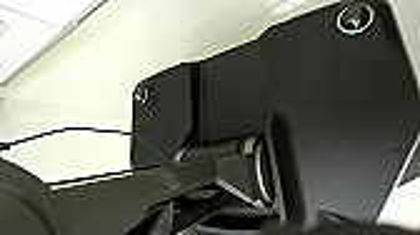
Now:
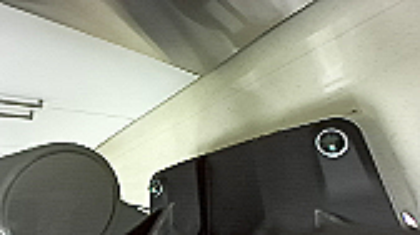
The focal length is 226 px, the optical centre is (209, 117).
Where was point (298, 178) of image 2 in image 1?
[311, 63]
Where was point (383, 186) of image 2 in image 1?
[408, 58]
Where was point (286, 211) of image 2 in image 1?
[293, 98]
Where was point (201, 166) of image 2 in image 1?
[195, 71]
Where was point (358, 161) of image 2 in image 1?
[382, 34]
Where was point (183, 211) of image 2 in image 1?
[173, 116]
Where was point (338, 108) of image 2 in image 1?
hidden
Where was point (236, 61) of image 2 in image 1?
out of view
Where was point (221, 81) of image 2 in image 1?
out of view
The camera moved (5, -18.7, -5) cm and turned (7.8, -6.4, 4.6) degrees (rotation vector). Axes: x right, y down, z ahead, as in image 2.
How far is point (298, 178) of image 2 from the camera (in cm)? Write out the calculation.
In image 1: (311, 63)
Lens distortion: small
Corrected for the turn = (311, 63) rotated by (-7.8, 6.4, -4.6) degrees = (336, 83)
Disparity in y = 83 − 178 = -95 px
Pixels from centre = 83 − 117 = -34 px
Depth = (focal length × move down − pixels from centre × move ahead) / disparity = (226 × (-18.7) − (-34) × (-5)) / (-95) = (-4226.2 − 170) / (-95) = -4396.2 / (-95) = 46.3 cm
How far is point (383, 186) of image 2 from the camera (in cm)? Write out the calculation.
In image 1: (408, 58)
Lens distortion: small
Corrected for the turn = (408, 58) rotated by (-7.8, 6.4, -4.6) degrees = (445, 67)
Disparity in y = 67 − 186 = -119 px
Pixels from centre = 67 − 117 = -50 px
Depth = (focal length × move down − pixels from centre × move ahead) / disparity = (226 × (-18.7) − (-50) × (-5)) / (-119) = (-4226.2 − 250) / (-119) = -4476.2 / (-119) = 37.6 cm
